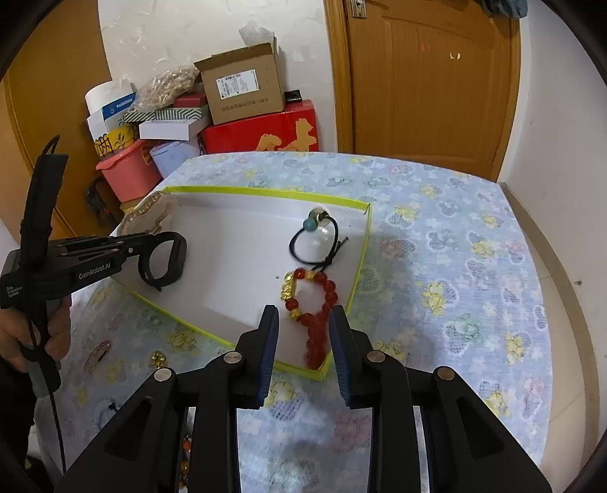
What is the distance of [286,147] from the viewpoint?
2.457 ft

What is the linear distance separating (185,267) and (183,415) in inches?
7.20

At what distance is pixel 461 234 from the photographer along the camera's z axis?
203 millimetres

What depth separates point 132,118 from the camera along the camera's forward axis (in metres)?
0.544

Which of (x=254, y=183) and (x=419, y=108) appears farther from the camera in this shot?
(x=419, y=108)

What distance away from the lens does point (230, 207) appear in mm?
265

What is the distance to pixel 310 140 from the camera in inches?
28.88

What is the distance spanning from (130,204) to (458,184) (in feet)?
3.335

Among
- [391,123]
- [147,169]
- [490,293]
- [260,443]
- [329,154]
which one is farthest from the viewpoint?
[391,123]

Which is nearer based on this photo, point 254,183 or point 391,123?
point 254,183

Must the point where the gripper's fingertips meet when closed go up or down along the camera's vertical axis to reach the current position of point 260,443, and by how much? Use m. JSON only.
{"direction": "down", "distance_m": 0.085}

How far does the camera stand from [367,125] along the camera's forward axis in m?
0.791

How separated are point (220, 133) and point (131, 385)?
2.510 feet

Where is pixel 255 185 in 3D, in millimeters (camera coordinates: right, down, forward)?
(-64, -94, 304)

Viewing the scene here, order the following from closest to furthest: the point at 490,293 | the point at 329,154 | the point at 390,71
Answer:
the point at 490,293, the point at 329,154, the point at 390,71

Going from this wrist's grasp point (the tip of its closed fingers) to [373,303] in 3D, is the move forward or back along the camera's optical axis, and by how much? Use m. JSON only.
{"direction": "forward", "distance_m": 0.043}

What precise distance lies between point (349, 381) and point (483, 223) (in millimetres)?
254

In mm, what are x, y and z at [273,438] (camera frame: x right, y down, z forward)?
(-18, 117, 114)

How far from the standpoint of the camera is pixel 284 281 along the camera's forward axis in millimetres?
193

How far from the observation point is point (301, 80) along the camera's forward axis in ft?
2.269

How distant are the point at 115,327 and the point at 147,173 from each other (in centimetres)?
75.2

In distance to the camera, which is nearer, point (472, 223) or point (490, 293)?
point (490, 293)

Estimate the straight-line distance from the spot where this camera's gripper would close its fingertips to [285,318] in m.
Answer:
0.045

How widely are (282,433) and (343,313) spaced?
9.2cm

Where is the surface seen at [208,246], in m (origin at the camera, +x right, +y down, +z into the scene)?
(-0.100, -0.009, 0.234)

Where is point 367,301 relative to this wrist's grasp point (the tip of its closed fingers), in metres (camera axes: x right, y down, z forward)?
(0.049, 0.000, 0.045)

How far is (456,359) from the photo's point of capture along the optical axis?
0.424 ft
